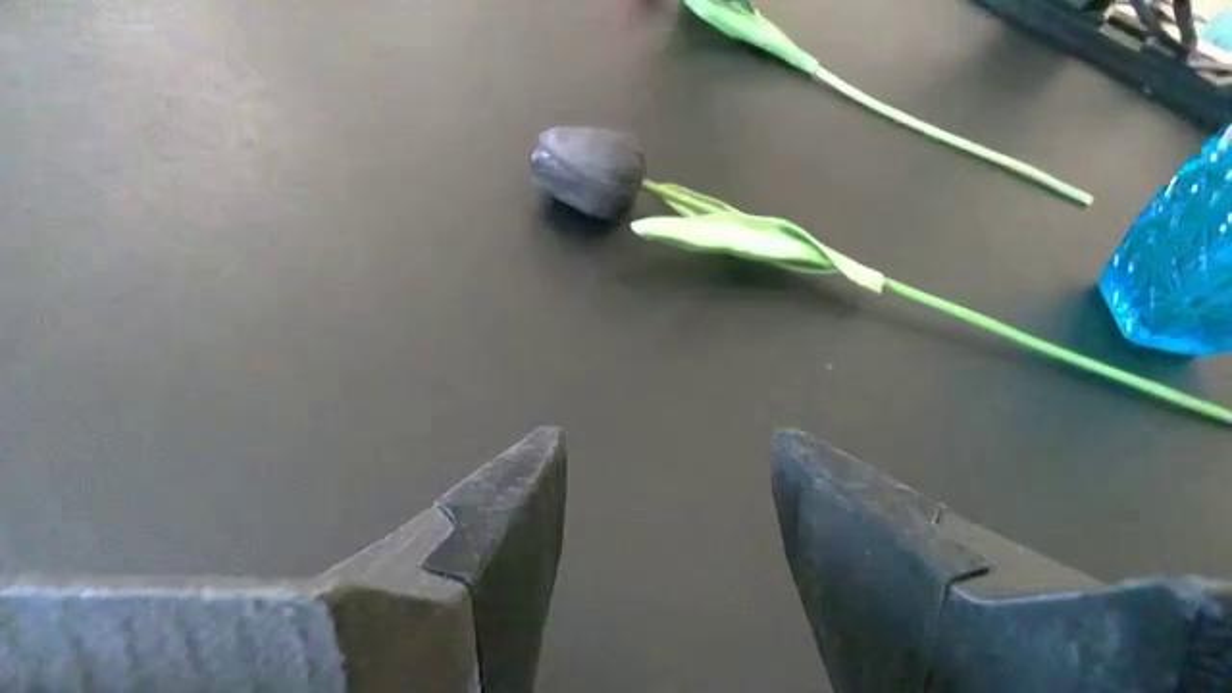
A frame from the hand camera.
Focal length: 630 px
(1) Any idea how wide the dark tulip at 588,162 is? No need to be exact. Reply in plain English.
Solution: 41 mm, roughly.
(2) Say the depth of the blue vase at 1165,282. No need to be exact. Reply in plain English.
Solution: Roughly 272 mm.
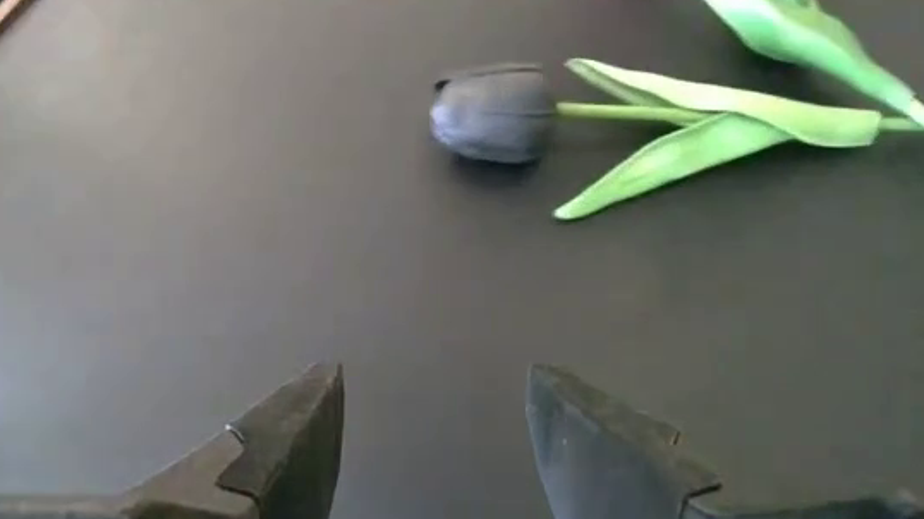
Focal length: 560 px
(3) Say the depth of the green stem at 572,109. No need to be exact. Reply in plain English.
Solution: Roughly 202 mm.
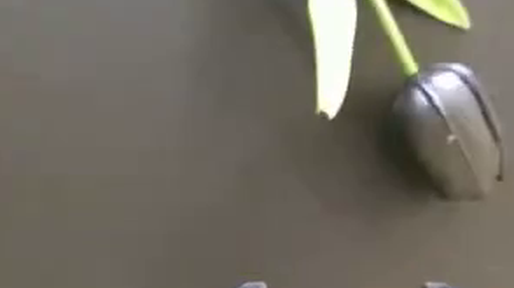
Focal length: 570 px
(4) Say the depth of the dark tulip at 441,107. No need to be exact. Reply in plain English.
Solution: Roughly 180 mm.
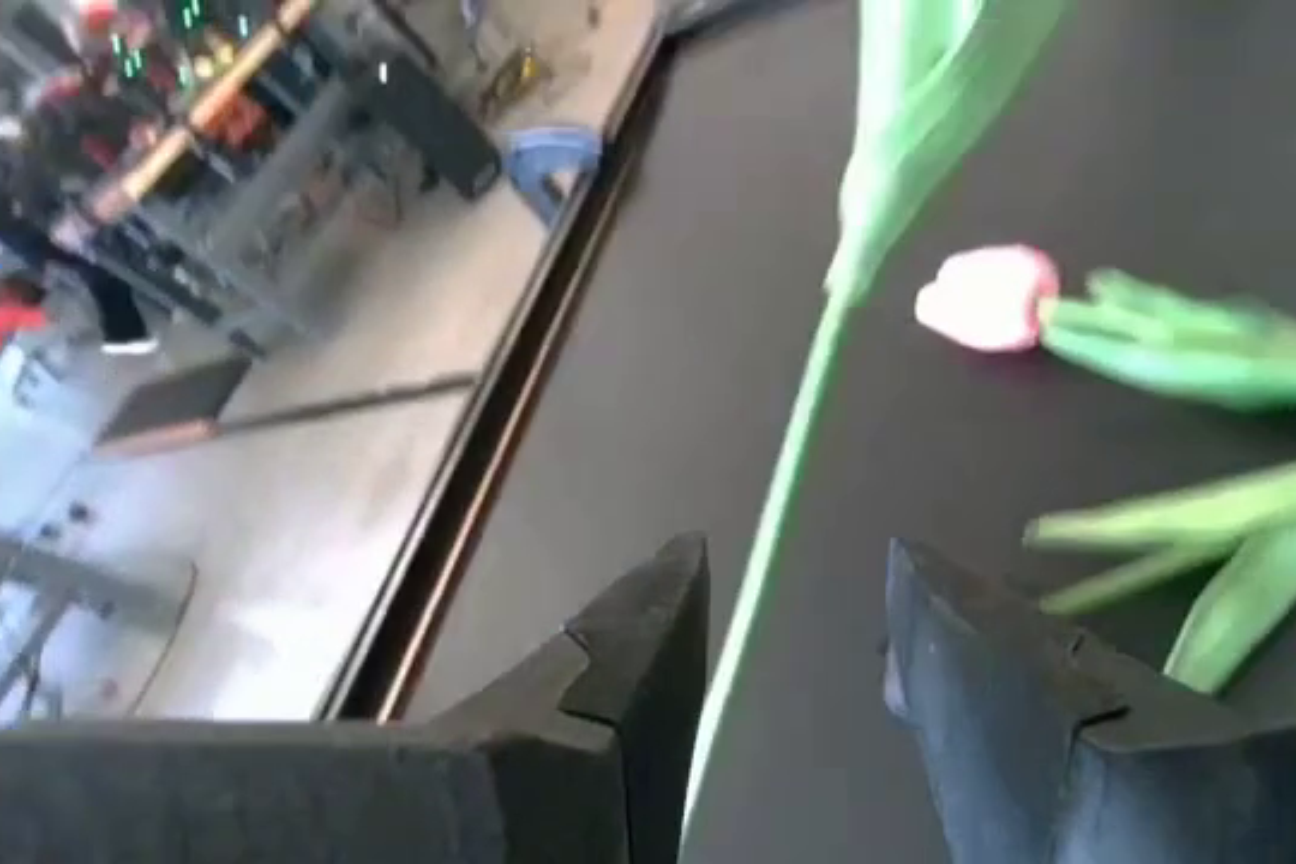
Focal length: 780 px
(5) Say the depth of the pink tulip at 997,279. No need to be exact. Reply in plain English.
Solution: Roughly 263 mm.
